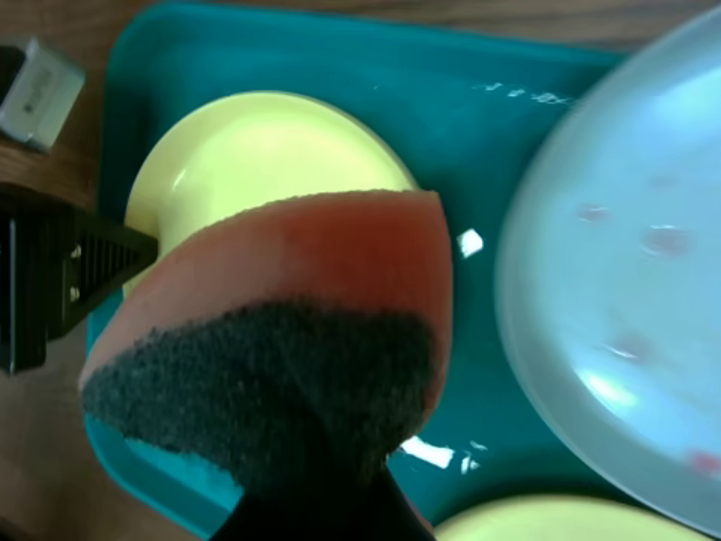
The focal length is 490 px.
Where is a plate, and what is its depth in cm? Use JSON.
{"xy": [651, 283], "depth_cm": 17.6}
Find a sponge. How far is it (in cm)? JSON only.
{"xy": [268, 362], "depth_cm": 6.8}
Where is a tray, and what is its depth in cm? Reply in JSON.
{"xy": [461, 95], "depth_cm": 20.1}
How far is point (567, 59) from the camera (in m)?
0.18
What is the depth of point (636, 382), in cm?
18.5
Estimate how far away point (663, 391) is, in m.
0.18
